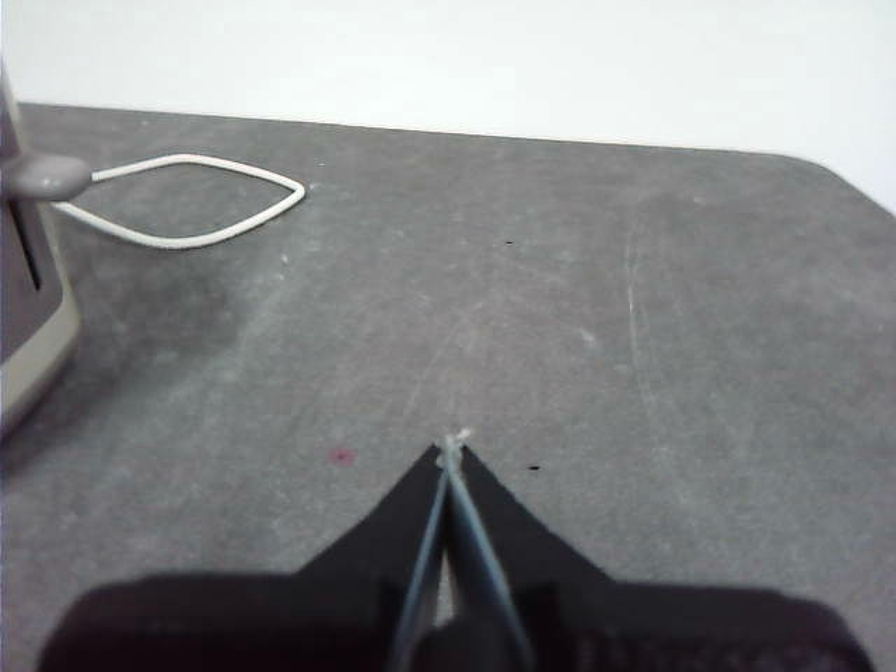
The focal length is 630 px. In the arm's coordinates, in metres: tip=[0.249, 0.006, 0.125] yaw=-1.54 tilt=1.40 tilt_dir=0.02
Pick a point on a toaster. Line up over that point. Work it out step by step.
Toaster: pixel (25, 300)
Spot straight below the gripper: below the picture
Gap right in the picture ≈ -0.183 m
Gap up in the picture ≈ 0.139 m
Picture right, in the arm's axes = (cos(yaw), sin(yaw)) = (cos(-1.54), sin(-1.54)) = (0.031, -1.000)
Picture up, in the arm's axes = (-sin(yaw), cos(yaw)) = (1.000, 0.031)
Move = gap right × picture right + gap up × picture up = -0.183 × (0.031, -1.000) + 0.139 × (1.000, 0.031) = (0.133, 0.187) m
Target = tip + move = (0.249, 0.006) + (0.133, 0.187) = (0.382, 0.193) m
Length of the move = √(0.133² + 0.187²) = 0.229 m
Lined up before moving (within 0.02 m)? 0.229 ≥ 0.02, so no
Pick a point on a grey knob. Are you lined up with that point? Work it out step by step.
Grey knob: pixel (45, 174)
Spot straight below the gripper: below the picture
Gap right in the picture ≈ -0.177 m
Gap up in the picture ≈ 0.166 m
Picture right, in the arm's axes = (cos(yaw), sin(yaw)) = (cos(-1.54), sin(-1.54)) = (0.031, -1.000)
Picture up, in the arm's axes = (-sin(yaw), cos(yaw)) = (1.000, 0.031)
Move = gap right × picture right + gap up × picture up = -0.177 × (0.031, -1.000) + 0.166 × (1.000, 0.031) = (0.161, 0.182) m
Target = tip + move = (0.249, 0.006) + (0.161, 0.182) = (0.410, 0.188) m
Length of the move = √(0.161² + 0.182²) = 0.243 m
Lined up (within 0.02 m)? 0.243 ≥ 0.02, so no
